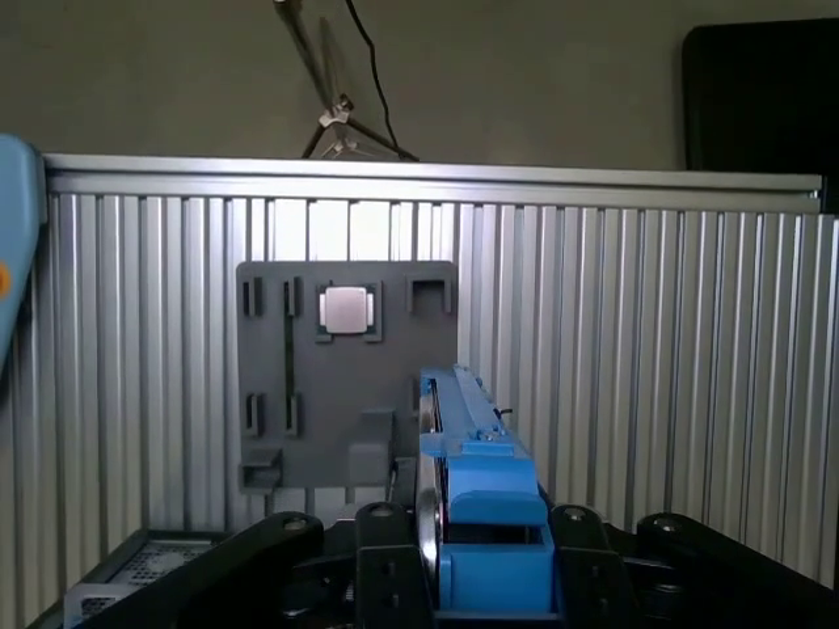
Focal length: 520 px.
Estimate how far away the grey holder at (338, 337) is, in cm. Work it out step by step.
Real span ≈ 20.9 cm
Edge pixels: (347, 264), (347, 484)
Apparent span = 484 − 264 = 220 px
Distance = focal length × real span ÷ apparent span = 520 × 20.9 ÷ 220 = 49.4 cm
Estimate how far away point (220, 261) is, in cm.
48.7
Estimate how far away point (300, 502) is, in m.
0.498
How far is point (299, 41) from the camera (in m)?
0.637
